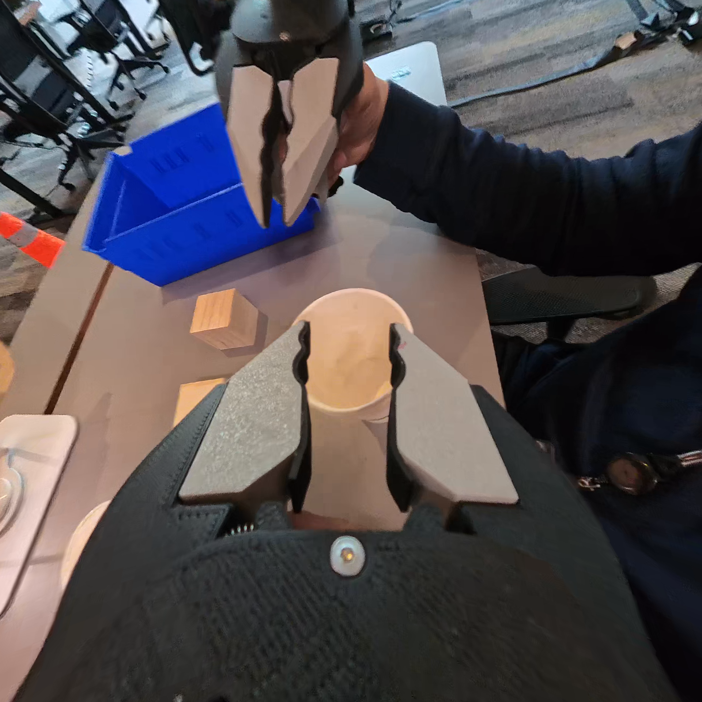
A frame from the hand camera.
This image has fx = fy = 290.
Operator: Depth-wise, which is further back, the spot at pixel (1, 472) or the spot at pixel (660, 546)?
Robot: The spot at pixel (1, 472).
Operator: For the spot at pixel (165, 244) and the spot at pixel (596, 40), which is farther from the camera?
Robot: The spot at pixel (596, 40).
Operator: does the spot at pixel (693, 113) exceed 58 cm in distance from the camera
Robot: Yes.
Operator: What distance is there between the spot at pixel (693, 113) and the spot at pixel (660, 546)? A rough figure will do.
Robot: About 188 cm.
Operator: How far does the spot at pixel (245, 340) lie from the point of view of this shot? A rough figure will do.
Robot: About 36 cm.
